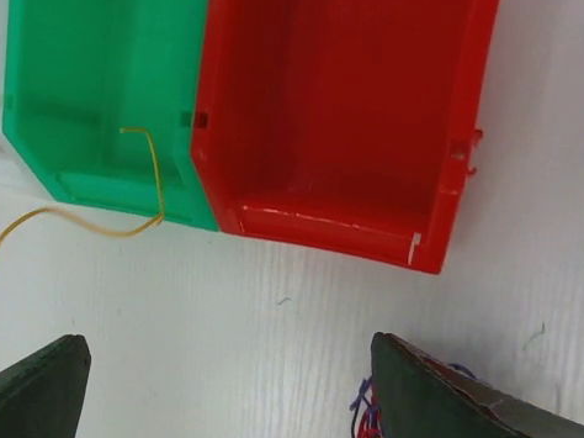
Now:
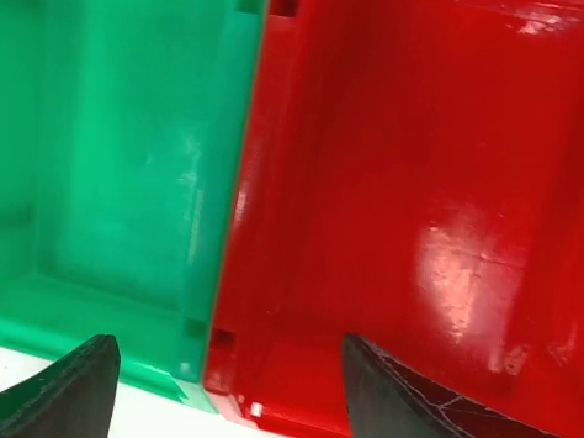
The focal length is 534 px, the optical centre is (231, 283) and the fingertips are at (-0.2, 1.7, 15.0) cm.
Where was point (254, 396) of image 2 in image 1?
[241, 194]
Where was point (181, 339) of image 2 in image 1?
[178, 129]
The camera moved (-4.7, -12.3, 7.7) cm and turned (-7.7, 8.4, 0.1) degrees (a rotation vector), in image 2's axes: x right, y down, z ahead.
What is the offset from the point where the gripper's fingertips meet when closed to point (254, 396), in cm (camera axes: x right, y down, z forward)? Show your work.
Match in image 1: (241, 194)
Lens distortion: small
With the camera's turn undone = (241, 194) rotated by (7.7, -8.4, -0.1) degrees = (161, 117)
Shift in y = 117 − 396 = -279 px
Pixels from centre = 117 − 283 = -166 px
Depth = (focal length × move down − pixels from centre × move ahead) ÷ shift = (534 × (-12.3) − (-166) × 7.7) ÷ (-279) = (-6568.2 − (-1278.2)) ÷ (-279) = -5290 ÷ (-279) = 19.0 cm
Right of the camera = (x − centre x) × depth ÷ focal length = (254 − 231) × 19.0 ÷ 534 = 0.8 cm
Down from the camera = (y − centre y) × depth ÷ focal length = (396 − 283) × 19.0 ÷ 534 = 4.0 cm
From the fingertips = (right, down, depth) − fingertips = (0.8, 4.0, 19.0) − (-0.2, 1.7, 15.0) = (1.0, 2.3, 4.0) cm
If I closed now, would that point be between the fingertips? no
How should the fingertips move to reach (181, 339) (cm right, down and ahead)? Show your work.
Match in image 1: (178, 129)
Lens distortion: small
With the camera's turn undone = (178, 129) rotated by (7.7, -8.4, -0.1) degrees = (92, 42)
Shift in y = 42 − 339 = -297 px
Pixels from centre = 42 − 283 = -241 px
Depth = (focal length × move down − pixels from centre × move ahead) ÷ shift = (534 × (-12.3) − (-241) × 7.7) ÷ (-297) = (-6568.2 − (-1855.7)) ÷ (-297) = -4712.5 ÷ (-297) = 15.9 cm
Right of the camera = (x − centre x) × depth ÷ focal length = (181 − 231) × 15.9 ÷ 534 = -1.5 cm
Down from the camera = (y − centre y) × depth ÷ focal length = (339 − 283) × 15.9 ÷ 534 = 1.7 cm
From the fingertips = (right, down, depth) − fingertips = (-1.5, 1.7, 15.9) − (-0.2, 1.7, 15.0) = (-1.3, 0.0, 0.9) cm
If I closed now, would that point be between the fingertips? maybe
